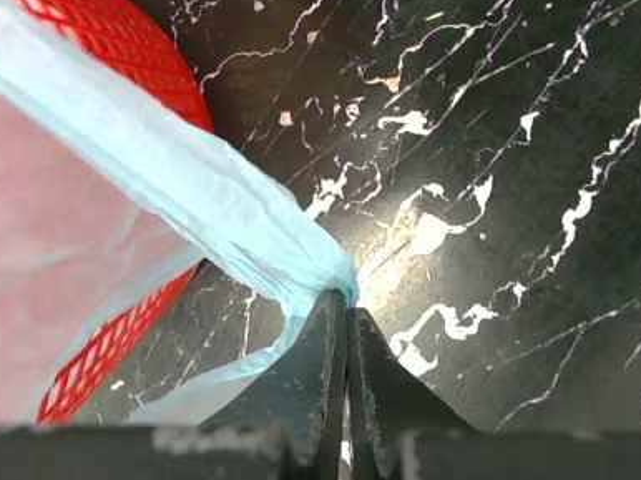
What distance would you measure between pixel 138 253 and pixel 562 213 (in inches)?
6.73

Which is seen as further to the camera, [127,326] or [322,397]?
[127,326]

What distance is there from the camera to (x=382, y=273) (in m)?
0.292

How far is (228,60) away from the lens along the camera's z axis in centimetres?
28.6

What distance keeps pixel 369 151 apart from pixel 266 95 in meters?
0.052

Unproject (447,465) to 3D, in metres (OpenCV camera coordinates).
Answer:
(0.006, 0.011, 0.033)

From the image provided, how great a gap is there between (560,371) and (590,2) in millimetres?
155

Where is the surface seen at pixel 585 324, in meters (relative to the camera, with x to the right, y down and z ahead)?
(0.114, 0.037, 0.275)

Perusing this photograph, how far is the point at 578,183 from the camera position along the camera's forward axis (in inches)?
10.30

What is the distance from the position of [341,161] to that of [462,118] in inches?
2.17

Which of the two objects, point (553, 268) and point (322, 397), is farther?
point (553, 268)

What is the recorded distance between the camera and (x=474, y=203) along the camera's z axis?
274 millimetres

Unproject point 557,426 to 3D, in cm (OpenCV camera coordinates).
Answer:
(10.7, 8.4, 28.8)

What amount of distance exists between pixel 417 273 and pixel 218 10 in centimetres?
14.3

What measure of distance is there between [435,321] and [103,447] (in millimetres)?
265

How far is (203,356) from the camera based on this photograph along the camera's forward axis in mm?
325

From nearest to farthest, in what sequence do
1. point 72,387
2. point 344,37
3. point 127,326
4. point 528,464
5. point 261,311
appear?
point 528,464
point 72,387
point 127,326
point 344,37
point 261,311

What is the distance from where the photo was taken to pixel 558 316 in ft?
0.908

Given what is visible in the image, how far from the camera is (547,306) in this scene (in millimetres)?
277

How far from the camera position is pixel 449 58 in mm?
263

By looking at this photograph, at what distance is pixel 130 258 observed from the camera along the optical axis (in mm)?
244

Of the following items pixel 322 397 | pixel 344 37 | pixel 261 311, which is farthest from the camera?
pixel 261 311

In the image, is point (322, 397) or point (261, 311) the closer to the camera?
point (322, 397)
